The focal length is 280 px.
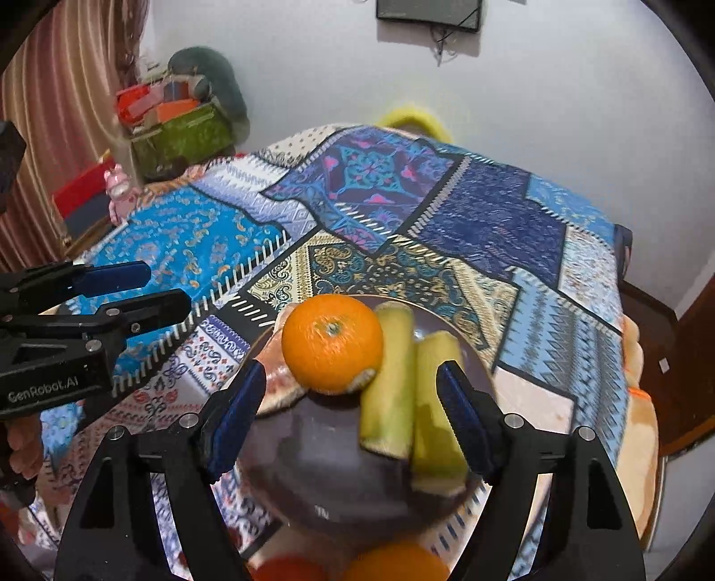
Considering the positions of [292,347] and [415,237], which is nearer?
[292,347]

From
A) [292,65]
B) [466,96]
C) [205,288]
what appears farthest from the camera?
[292,65]

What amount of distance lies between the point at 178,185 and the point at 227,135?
0.788 meters

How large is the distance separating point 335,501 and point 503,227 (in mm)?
356

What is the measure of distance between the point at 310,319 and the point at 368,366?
0.043 meters

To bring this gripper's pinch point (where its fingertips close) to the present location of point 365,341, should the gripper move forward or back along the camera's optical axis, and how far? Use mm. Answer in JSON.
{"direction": "forward", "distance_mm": 25}

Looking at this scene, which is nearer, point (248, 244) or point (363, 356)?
point (363, 356)

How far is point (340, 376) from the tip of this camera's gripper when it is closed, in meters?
0.021

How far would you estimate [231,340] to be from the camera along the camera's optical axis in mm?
219

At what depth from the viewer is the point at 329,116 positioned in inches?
43.24

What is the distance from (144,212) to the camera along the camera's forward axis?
0.300 m

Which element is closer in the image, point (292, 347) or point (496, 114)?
point (292, 347)

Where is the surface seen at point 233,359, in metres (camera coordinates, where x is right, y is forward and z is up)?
(-0.094, 0.207, -0.051)

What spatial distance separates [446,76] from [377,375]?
1167mm

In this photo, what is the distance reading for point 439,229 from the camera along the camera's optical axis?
333 mm

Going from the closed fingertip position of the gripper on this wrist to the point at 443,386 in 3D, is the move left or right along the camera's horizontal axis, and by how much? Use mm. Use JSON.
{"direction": "right", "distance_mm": 36}

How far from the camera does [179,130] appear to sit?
0.955 m

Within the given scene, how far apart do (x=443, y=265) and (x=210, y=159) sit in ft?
4.726

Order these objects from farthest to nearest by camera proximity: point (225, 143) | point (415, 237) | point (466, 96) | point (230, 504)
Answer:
point (225, 143), point (466, 96), point (415, 237), point (230, 504)

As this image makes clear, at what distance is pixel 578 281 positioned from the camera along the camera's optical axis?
0.272 m

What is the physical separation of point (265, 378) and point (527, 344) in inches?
9.52

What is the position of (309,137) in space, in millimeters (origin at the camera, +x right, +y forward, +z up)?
(-69, 420, 274)

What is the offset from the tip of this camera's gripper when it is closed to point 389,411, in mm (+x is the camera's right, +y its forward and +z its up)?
(23, 27, -33)

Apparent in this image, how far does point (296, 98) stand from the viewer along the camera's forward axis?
3.495 ft

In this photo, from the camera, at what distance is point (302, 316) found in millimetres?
162

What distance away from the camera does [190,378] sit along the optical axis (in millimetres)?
195

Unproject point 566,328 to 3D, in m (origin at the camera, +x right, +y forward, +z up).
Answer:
(0.243, 0.237, -0.036)
